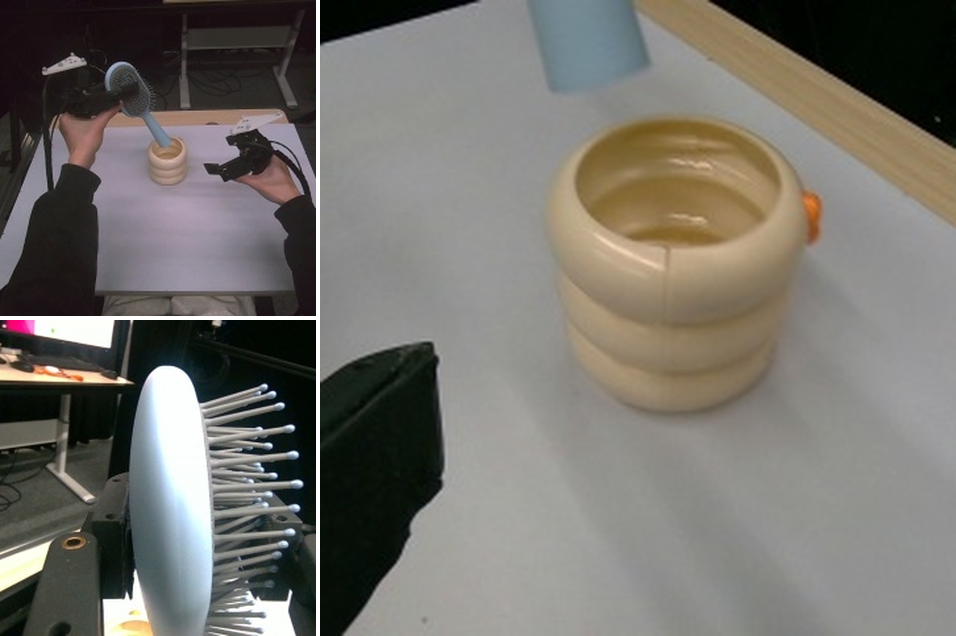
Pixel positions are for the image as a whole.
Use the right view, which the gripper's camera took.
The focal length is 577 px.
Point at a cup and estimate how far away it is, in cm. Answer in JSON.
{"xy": [676, 260], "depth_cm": 19.3}
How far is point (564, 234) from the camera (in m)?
0.204
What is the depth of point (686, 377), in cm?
24.0
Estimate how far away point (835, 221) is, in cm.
34.7
